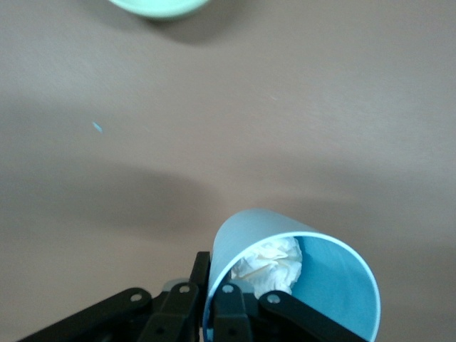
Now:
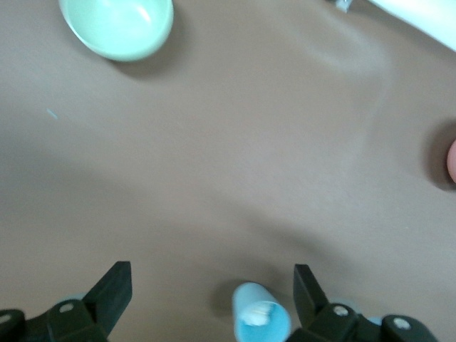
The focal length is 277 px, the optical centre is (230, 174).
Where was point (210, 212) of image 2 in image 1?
[336, 211]
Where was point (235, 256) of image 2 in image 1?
[377, 260]
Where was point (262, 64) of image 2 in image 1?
out of view
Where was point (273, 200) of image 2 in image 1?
[422, 176]
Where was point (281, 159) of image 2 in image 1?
[428, 115]
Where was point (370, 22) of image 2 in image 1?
out of view
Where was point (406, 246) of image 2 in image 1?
out of view
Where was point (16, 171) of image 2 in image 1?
[75, 212]
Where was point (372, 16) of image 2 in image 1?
out of view
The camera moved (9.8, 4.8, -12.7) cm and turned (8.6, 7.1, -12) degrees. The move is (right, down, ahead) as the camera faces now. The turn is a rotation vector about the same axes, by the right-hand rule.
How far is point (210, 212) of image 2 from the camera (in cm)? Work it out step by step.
In image 1: (336, 211)
Lens distortion: small
With the camera's turn undone = (336, 211) rotated by (-8.6, -7.1, 12) degrees = (287, 270)
Shift in x = 287 − 210 = 77 px
Pixels from centre = 287 − 230 = 57 px
Depth = (focal length × move right − pixels from centre × move ahead) ÷ shift = (277 × 9.8 − 57 × (-12.7)) ÷ 77 = (2714.6 − (-723.9)) ÷ 77 = 3438.5 ÷ 77 = 44.7 cm
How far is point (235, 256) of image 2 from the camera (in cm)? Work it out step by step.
In image 1: (377, 260)
Lens distortion: small
With the camera's turn undone = (377, 260) rotated by (-8.6, -7.1, 12) degrees = (319, 328)
Shift in x = 319 − 235 = 84 px
Pixels from centre = 319 − 230 = 89 px
Depth = (focal length × move right − pixels from centre × move ahead) ÷ shift = (277 × 9.8 − 89 × (-12.7)) ÷ 84 = (2714.6 − (-1130.3)) ÷ 84 = 3844.9 ÷ 84 = 45.8 cm
